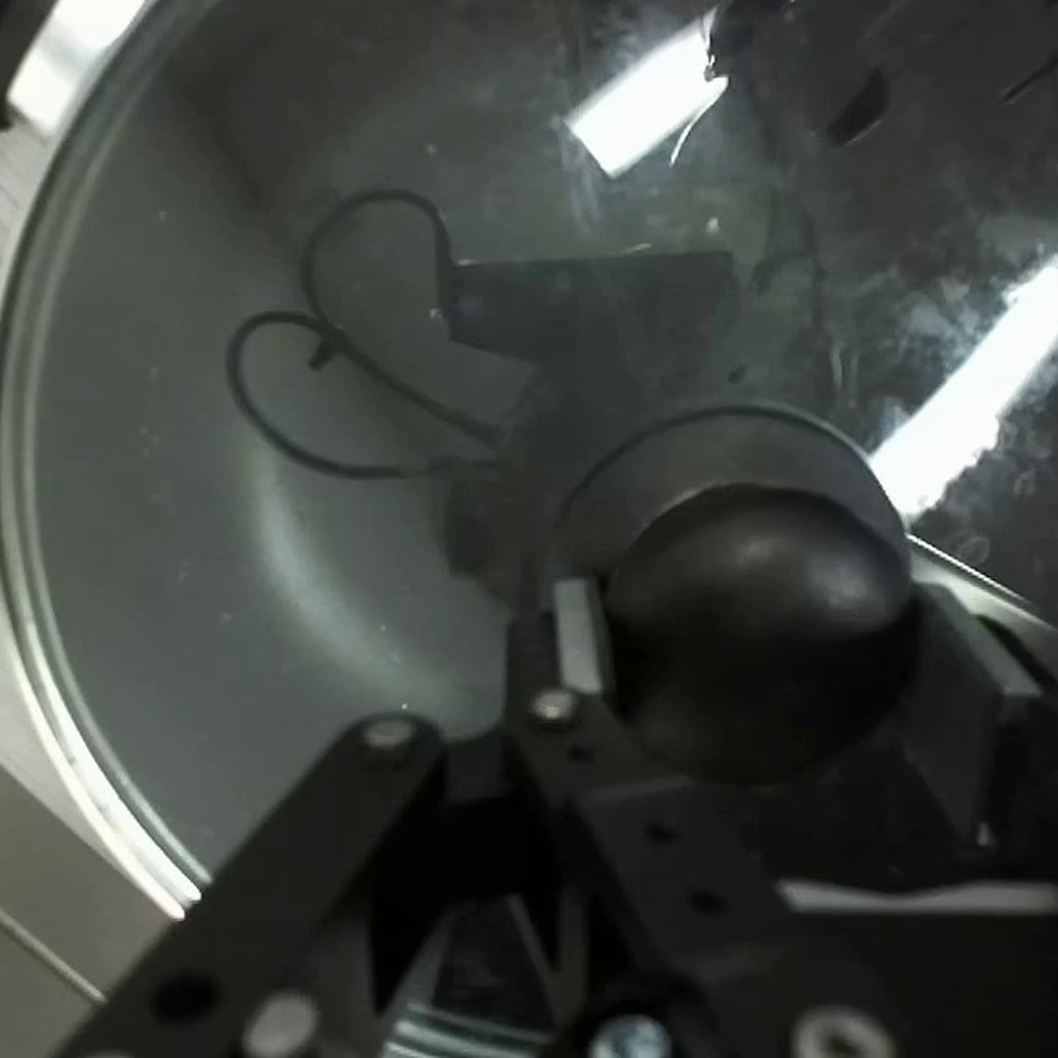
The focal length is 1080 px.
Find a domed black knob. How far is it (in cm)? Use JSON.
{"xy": [758, 592], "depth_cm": 14.7}
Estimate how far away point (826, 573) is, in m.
0.15
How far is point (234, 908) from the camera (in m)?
0.09
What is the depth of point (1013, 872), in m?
0.13
